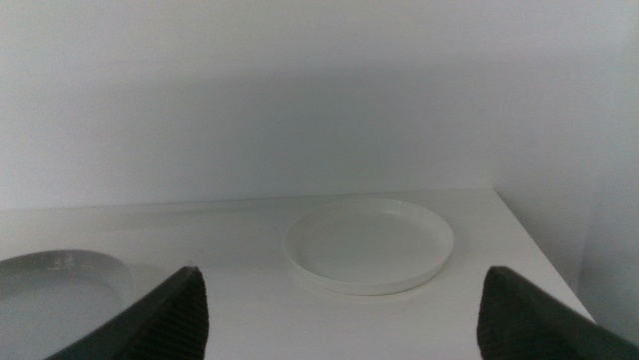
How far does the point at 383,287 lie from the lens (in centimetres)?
42.1

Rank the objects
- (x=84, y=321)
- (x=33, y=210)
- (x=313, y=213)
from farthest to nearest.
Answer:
(x=33, y=210) → (x=313, y=213) → (x=84, y=321)

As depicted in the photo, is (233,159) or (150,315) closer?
(150,315)

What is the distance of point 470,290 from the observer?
430 millimetres

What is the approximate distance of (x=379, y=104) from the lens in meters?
0.605

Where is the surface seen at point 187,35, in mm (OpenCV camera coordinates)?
(-161, -188, 580)

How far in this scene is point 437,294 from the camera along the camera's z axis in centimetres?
42.7

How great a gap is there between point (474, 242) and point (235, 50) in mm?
377

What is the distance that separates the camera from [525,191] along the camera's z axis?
2.112 ft

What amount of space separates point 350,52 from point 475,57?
0.521 ft

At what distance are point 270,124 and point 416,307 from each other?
32.3 centimetres

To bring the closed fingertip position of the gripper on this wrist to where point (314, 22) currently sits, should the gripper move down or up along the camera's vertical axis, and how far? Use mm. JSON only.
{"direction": "up", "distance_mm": 232}

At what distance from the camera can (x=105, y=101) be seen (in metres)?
0.617

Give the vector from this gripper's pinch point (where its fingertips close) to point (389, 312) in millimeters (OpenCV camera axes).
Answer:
(62, 85, 290)

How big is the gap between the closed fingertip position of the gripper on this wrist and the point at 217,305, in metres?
0.344

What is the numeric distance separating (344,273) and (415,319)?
0.302ft

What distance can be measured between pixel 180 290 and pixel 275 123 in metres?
0.530

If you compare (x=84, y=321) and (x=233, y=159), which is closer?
(x=84, y=321)

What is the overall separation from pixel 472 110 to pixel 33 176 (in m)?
0.632

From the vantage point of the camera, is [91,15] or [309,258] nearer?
[309,258]

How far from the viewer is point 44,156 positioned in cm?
65.1

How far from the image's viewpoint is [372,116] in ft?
2.005

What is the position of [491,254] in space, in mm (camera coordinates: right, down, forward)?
(192, 77, 486)

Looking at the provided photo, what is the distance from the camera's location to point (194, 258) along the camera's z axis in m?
0.523

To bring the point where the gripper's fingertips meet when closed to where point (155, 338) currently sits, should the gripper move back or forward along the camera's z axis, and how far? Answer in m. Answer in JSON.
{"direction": "back", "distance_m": 0.032}

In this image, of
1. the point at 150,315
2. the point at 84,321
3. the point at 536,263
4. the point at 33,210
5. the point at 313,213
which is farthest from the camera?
the point at 33,210

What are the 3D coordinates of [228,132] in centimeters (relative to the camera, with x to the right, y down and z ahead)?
(-11.8, -6.9, 62.8)
